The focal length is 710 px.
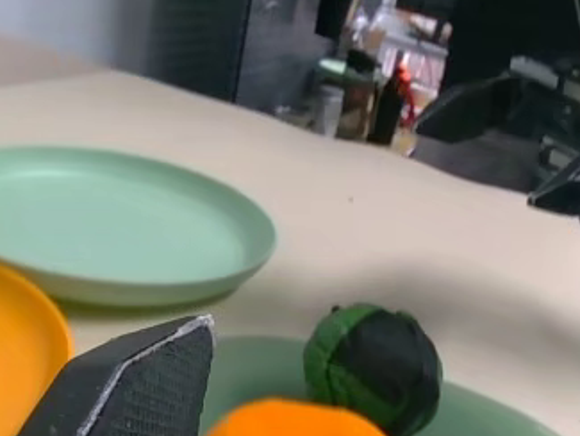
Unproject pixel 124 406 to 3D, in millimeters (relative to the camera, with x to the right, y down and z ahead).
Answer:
(-17, 19, 74)

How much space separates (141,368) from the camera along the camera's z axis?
8.0 centimetres

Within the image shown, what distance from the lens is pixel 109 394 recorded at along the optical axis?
0.072 m

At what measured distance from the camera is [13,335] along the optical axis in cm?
32.1

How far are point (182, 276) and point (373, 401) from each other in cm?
16.6

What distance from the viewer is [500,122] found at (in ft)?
1.233

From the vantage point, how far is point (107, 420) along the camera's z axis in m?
0.070

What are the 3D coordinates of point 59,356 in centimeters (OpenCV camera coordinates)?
(-9.4, 5.8, 30.3)

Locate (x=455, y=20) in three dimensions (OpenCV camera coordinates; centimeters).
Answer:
(21.3, -25.2, 90.0)

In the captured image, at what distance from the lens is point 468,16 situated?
887mm

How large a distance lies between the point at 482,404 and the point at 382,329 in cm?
9.0

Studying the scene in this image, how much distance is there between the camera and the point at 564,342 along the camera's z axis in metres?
0.435

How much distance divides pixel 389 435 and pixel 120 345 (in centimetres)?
22.3

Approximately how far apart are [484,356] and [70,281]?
0.224m

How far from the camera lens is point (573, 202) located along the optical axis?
1.031ft

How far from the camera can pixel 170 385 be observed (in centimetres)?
8.7

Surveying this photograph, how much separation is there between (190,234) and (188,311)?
0.323ft

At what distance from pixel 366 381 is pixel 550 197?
0.393 feet
